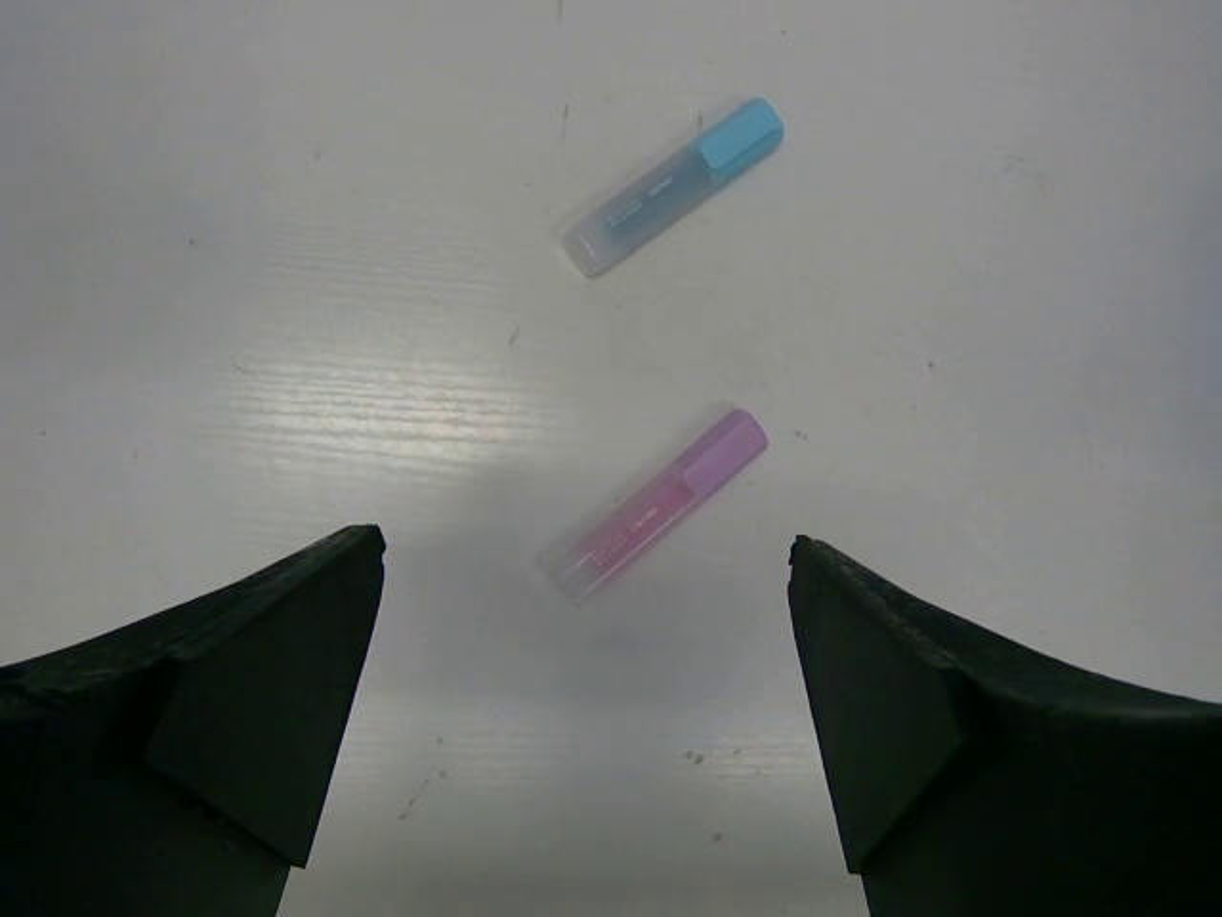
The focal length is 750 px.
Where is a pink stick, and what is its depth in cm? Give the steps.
Pixel: (650, 505)
Edges: (561, 588), (757, 423)
Apparent size = √((757 - 561)² + (588 - 423)²) = 256 px
True size ≈ 11.6 cm
Depth = focal length × true size / apparent size = 750 × 11.6 / 256 = 34.0 cm
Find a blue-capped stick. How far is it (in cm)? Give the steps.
Pixel: (674, 190)
Edges: (571, 260), (775, 113)
Apparent size = √((775 - 571)² + (260 - 113)²) = 251 px
True size ≈ 11.6 cm
Depth = focal length × true size / apparent size = 750 × 11.6 / 251 = 34.7 cm
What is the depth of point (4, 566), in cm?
30.2
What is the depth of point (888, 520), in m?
0.367
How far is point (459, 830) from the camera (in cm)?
33.2
